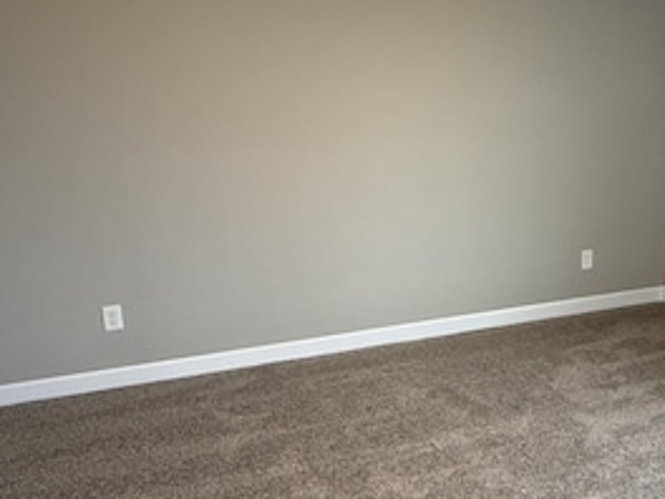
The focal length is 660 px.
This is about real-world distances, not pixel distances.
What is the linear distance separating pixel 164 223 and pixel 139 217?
11cm

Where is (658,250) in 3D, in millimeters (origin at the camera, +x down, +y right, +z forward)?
(8, 2205, 4072)

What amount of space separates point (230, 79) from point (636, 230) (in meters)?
2.65

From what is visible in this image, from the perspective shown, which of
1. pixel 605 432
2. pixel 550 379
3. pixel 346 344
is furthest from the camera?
pixel 346 344

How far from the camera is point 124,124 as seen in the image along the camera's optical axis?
10.7 feet

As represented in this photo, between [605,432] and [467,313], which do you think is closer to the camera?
[605,432]

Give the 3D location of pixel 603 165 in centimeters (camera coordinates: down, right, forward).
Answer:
(-53, 171, 385)

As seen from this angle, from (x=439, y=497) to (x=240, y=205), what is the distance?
1764 millimetres

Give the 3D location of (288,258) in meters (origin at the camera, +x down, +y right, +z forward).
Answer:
(0.04, -0.19, 3.57)

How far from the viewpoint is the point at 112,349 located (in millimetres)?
3491

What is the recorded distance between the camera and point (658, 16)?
12.1 ft

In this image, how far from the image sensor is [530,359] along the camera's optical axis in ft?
11.2

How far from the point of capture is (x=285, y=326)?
3.66 metres

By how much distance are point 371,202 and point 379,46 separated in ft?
2.71

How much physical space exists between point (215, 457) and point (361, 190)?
1.51m

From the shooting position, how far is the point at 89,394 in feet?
11.4

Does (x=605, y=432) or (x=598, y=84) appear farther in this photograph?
(x=598, y=84)

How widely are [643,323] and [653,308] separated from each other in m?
0.32

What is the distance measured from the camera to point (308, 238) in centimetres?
356

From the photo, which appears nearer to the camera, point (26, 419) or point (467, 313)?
point (26, 419)

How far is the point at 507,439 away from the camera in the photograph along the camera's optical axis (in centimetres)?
268

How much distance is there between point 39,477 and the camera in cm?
279

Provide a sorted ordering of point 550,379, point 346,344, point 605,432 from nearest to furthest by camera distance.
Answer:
point 605,432, point 550,379, point 346,344
